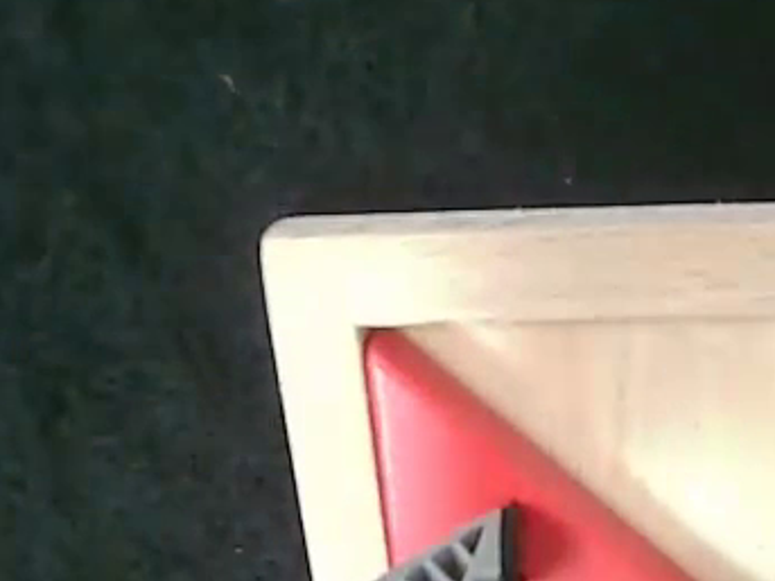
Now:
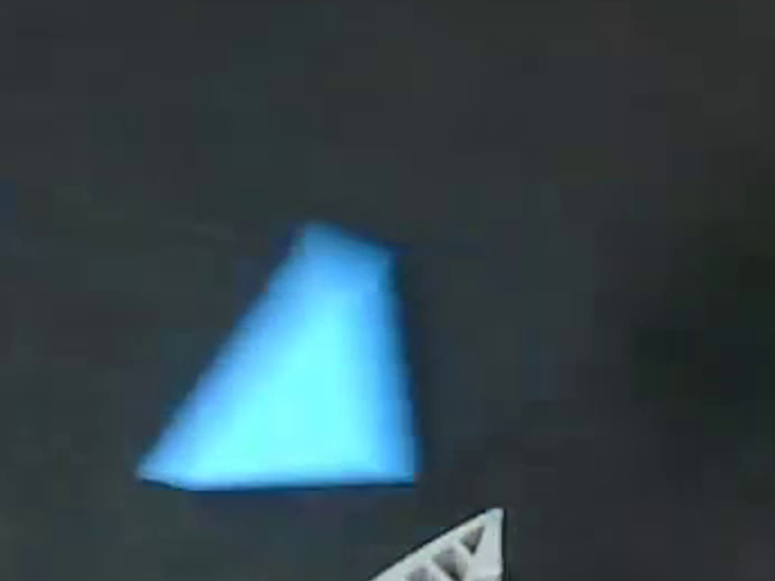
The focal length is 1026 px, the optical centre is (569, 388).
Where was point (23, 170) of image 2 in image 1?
out of view
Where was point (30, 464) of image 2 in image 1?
out of view
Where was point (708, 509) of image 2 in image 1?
out of view
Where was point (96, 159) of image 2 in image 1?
out of view
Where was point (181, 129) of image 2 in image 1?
out of view
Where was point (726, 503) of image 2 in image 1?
out of view
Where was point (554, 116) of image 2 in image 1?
out of view
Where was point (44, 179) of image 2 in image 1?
out of view
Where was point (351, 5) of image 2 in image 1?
out of view
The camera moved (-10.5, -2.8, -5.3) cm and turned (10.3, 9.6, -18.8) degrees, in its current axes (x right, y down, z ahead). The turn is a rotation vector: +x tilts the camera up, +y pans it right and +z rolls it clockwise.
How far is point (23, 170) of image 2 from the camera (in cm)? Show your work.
Same point in image 1: out of view, so can't triangulate
Depth: about 14.4 cm
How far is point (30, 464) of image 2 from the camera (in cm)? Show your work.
Same point in image 1: out of view, so can't triangulate
Depth: about 15.4 cm
